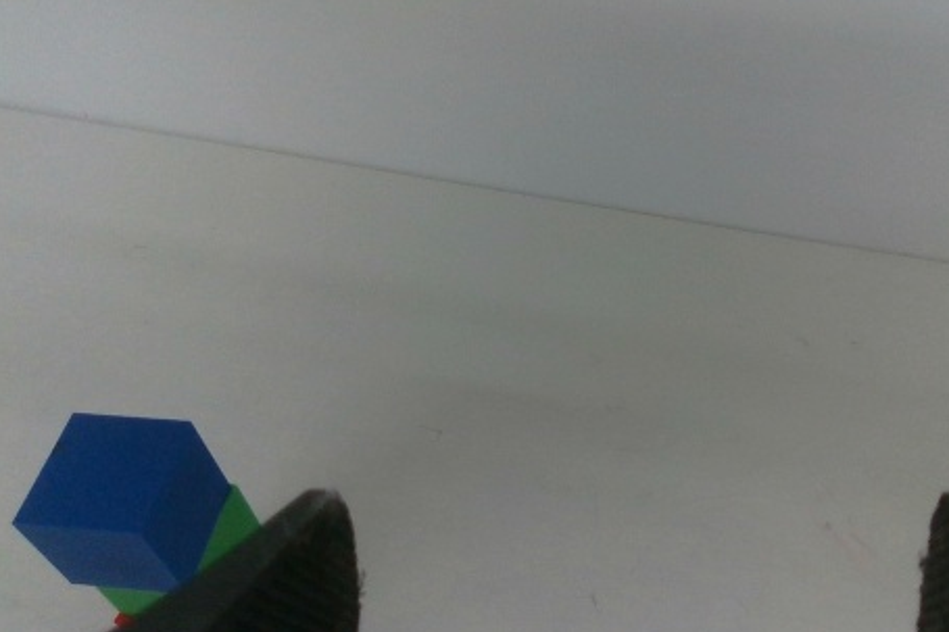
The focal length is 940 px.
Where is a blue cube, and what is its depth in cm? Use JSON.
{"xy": [119, 501], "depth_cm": 37.2}
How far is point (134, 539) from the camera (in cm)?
36.8
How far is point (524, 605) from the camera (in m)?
0.483
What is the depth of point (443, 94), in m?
0.654
